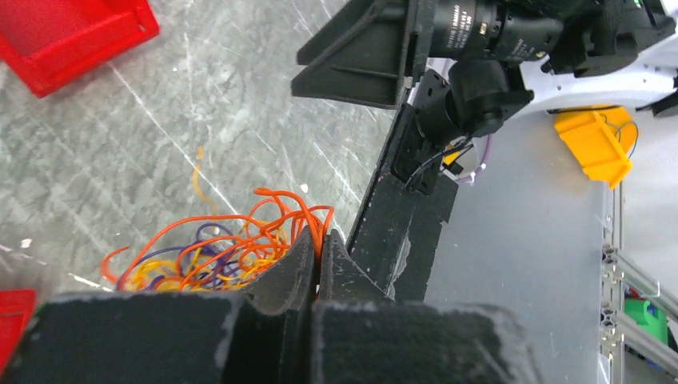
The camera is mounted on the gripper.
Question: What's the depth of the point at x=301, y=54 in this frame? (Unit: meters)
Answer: roughly 0.327 m

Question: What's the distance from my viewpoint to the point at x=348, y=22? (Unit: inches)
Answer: roughly 12.2 in

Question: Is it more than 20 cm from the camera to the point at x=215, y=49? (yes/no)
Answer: yes

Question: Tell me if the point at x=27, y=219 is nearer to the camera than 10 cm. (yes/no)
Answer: no

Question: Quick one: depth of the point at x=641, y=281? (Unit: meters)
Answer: roughly 0.662 m

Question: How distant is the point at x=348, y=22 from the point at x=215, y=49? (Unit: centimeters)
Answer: roughly 16.1 cm

